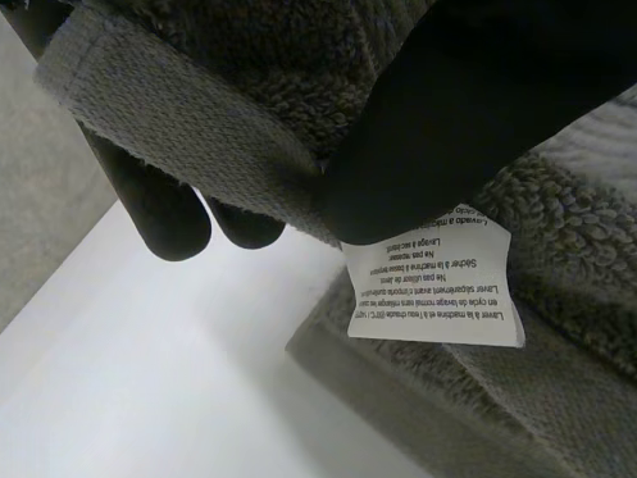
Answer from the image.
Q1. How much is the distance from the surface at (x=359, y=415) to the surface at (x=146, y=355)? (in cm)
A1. Around 14.9 centimeters

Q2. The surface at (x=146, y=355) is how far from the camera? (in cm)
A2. Around 25.7 centimeters

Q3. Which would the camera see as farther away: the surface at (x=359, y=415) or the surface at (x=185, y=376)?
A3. The surface at (x=185, y=376)

